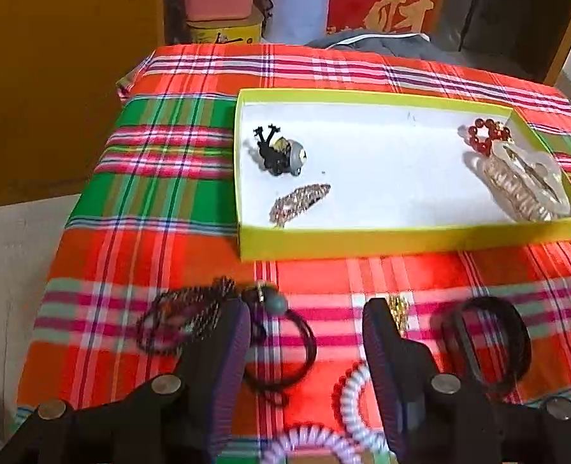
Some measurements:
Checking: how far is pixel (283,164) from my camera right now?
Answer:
About 11.1 inches
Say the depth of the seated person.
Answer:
Not found
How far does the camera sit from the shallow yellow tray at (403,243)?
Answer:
About 9.5 inches
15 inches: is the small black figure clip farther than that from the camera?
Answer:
No
